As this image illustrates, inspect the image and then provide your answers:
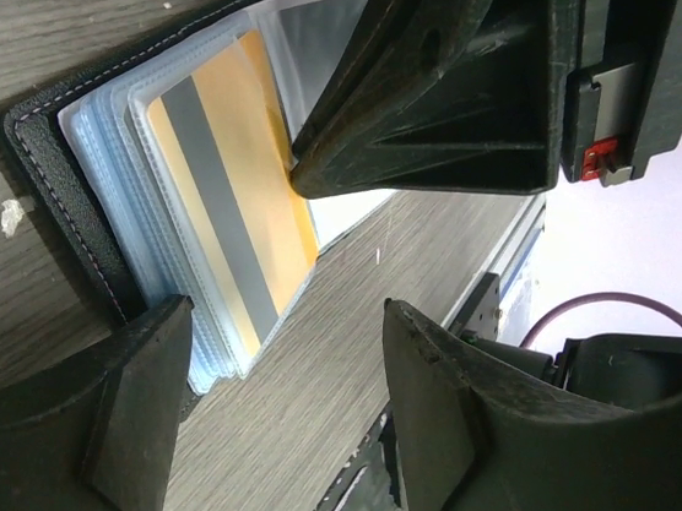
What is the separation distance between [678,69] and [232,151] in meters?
0.10

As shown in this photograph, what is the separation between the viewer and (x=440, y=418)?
91mm

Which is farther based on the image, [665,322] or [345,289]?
[665,322]

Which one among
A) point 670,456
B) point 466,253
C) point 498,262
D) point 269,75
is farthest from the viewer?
point 498,262

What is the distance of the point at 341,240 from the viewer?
0.24 metres

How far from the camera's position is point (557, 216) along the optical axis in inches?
24.89

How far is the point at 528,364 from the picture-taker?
1.179 ft

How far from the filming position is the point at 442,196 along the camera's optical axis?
0.34 m

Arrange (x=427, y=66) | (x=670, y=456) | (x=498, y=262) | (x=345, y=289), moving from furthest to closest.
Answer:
(x=498, y=262) > (x=345, y=289) > (x=427, y=66) > (x=670, y=456)

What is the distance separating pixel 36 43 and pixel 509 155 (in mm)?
128

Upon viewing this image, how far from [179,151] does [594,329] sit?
2.145 ft

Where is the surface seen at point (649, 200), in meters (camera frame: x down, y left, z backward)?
(-0.057, -0.317, -0.573)

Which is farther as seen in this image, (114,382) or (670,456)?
(114,382)

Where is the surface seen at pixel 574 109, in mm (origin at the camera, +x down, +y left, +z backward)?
(-33, -53, -124)

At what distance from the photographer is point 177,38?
0.453 ft

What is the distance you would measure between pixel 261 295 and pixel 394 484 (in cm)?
21.4

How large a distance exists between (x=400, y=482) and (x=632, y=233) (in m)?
0.42

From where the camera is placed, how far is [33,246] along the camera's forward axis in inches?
4.53

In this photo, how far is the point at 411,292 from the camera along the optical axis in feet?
1.05

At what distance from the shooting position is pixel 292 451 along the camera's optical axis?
0.756 feet

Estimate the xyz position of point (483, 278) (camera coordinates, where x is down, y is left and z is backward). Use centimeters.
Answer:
(1.9, -11.6, -44.7)

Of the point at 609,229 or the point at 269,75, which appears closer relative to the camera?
the point at 269,75

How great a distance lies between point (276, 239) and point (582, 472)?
0.13 metres
